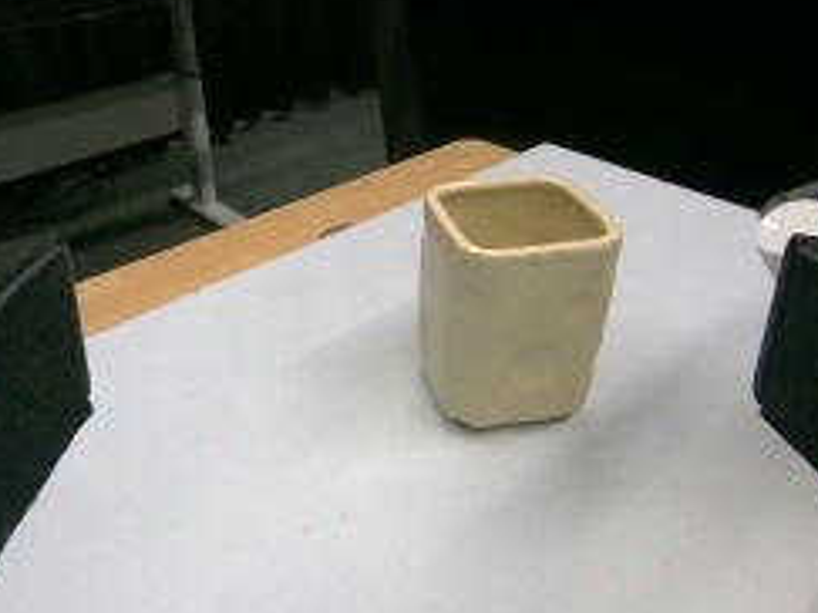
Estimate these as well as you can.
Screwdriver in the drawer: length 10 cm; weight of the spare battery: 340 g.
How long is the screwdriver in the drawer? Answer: The screwdriver in the drawer is 10 cm long.
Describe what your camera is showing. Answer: A cream, square-sided ceramic container with round dents stands on a white surface between two dark gripper jaws, with a wooden table edge and a dark room behind it.
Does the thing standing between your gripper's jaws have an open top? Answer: Yes, it does.
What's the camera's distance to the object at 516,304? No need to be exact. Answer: 33 cm.
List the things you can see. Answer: A cream ceramic container, a white-covered table with a wooden edge, two dark gripper jaws, part of a white rounded object, and a pale metal leg in the background.
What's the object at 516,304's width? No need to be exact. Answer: 9 cm.
